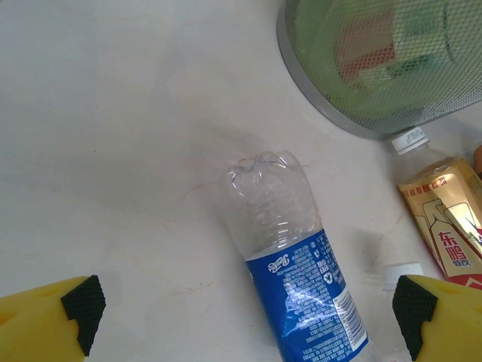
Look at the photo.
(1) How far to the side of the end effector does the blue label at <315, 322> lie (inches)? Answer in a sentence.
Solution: The left/right displacement of the blue label at <315, 322> relative to the tool tip is 1.7 inches to the right.
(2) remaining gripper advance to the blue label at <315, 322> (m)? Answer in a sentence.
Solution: Ignoring sideways offset, the blue label at <315, 322> is ahead of the fingertips along the gripper's pointing direction by 0.056 metres.
